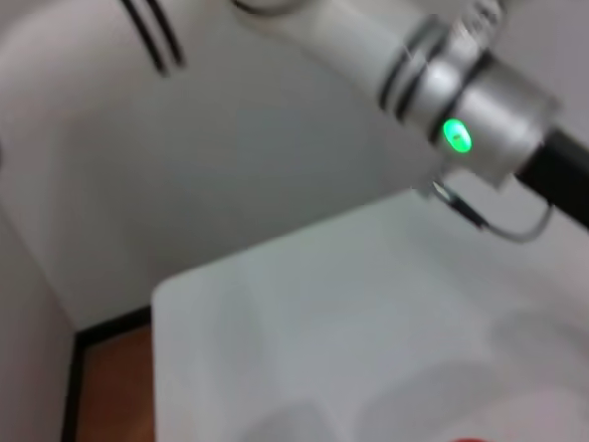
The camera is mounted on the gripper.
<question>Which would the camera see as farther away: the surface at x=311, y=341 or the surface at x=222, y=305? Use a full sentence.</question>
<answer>Ranking the surface at x=311, y=341 and the surface at x=222, y=305 by depth, the farther comes out as the surface at x=222, y=305.</answer>
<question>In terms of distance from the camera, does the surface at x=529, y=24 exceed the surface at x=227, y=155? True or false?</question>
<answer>False.</answer>
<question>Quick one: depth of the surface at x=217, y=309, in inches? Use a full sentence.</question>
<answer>The distance between the lens and the surface at x=217, y=309 is 29.1 inches.</answer>
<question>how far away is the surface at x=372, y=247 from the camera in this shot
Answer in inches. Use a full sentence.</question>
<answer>The surface at x=372, y=247 sits 29.9 inches from the camera.</answer>
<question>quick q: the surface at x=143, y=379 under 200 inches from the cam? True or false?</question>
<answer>True.</answer>
